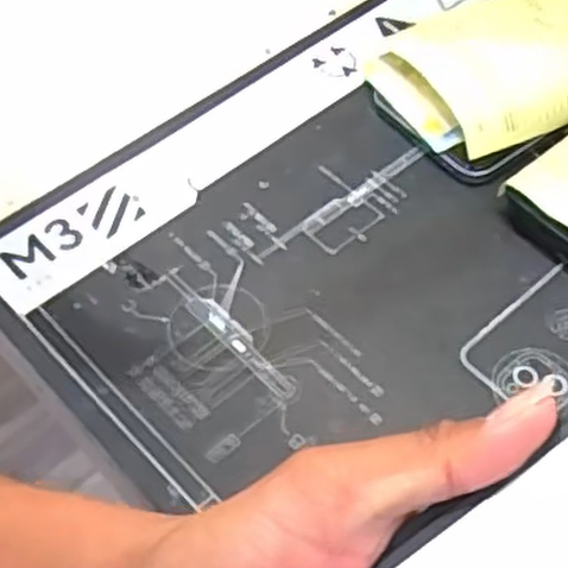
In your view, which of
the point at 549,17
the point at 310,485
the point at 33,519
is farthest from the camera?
the point at 549,17

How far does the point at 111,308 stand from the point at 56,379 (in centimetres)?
3.7

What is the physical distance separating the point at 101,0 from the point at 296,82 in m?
0.23

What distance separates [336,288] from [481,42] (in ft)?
0.49

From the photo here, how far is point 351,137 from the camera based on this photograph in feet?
1.36

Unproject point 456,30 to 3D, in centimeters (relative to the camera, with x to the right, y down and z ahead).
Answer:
(8.6, -12.5, 42.5)

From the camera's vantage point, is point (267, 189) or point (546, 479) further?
point (267, 189)

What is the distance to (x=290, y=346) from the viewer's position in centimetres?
35.2

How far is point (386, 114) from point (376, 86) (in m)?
0.02

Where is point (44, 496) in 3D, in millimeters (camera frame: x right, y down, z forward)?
(-73, 65, 265)

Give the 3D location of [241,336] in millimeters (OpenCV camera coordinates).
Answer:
(-17, 22, 354)

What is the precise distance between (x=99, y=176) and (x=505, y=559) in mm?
271

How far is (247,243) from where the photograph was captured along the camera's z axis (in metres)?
0.38

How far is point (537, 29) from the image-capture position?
419mm

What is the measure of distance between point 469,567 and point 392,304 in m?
0.15

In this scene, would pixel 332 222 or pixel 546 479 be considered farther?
pixel 332 222

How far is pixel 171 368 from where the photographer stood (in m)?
0.35

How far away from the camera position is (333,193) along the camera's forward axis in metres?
0.40

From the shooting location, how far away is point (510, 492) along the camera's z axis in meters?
0.22

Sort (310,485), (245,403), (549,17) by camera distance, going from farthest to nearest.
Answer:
(549,17)
(245,403)
(310,485)

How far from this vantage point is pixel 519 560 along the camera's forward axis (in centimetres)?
21.6

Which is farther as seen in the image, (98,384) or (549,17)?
(549,17)

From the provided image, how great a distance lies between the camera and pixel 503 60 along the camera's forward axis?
1.337 ft
